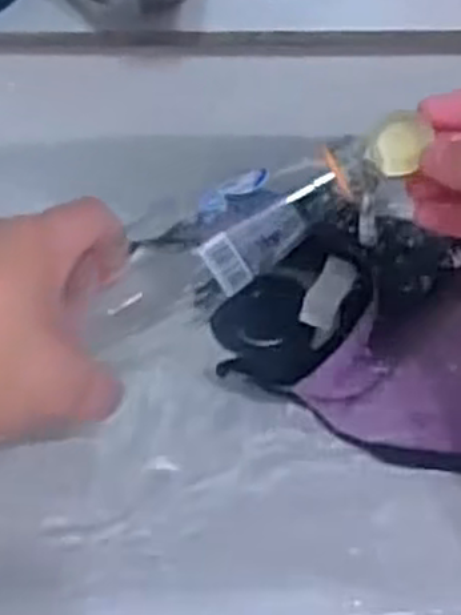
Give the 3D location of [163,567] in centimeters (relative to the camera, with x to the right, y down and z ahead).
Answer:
(-2.7, 10.8, 43.7)

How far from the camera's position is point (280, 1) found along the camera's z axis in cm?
52.7

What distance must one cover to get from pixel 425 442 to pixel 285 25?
0.745 ft

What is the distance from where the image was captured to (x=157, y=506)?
0.465 meters

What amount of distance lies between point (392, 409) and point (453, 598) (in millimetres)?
99

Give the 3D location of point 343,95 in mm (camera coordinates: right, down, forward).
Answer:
(73, -137, 628)

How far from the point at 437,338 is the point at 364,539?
4.12 inches

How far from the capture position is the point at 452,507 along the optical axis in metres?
0.453

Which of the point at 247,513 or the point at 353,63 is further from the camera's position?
the point at 353,63

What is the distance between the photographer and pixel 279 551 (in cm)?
44.6

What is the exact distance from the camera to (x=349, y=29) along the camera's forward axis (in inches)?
20.46

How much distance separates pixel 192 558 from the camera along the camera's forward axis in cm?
44.3

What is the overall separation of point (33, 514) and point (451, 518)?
18.2cm

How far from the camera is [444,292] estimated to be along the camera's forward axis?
49.1 cm

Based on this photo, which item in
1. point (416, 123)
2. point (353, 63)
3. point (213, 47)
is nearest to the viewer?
point (416, 123)

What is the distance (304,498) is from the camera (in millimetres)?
470

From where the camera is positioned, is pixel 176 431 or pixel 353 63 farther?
pixel 353 63

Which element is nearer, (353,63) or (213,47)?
(213,47)

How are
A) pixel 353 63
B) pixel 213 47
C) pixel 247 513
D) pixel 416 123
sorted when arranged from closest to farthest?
pixel 416 123 < pixel 247 513 < pixel 213 47 < pixel 353 63

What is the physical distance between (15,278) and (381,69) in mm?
318

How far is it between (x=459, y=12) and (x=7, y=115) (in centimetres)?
26.9

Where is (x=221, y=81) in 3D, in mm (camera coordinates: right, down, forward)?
(-6, -143, 618)

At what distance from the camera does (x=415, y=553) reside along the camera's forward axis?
17.18 inches
